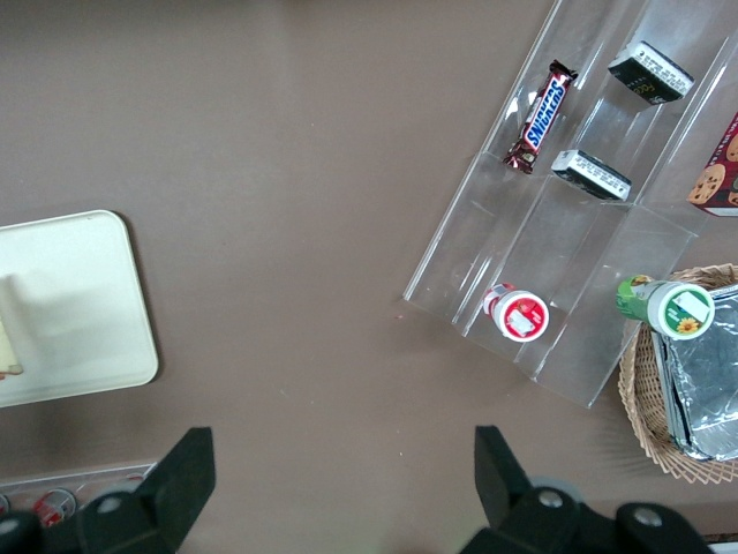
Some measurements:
Please give distance of the spot at column 642, row 197 from the spot at column 313, row 219. I need it in m. Format: JSON
Answer: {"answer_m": 0.410}
So how far away from us is the spot at column 111, row 384 in this picture (m)? Format: JSON
Answer: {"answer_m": 0.631}
Check if the spot at column 313, row 219 is closer to camera than the spot at column 669, row 296. Format: JSON
Answer: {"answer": false}
For this image, determine the depth of the spot at column 268, row 472. I need it in m. Format: JSON
Answer: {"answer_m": 0.647}
Camera-to-spot at column 642, row 197 range (m)? Format: JSON
Answer: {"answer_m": 0.561}
How far off is the spot at column 114, row 192 from whoever took this picture (m)? Format: JSON
Answer: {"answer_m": 0.596}
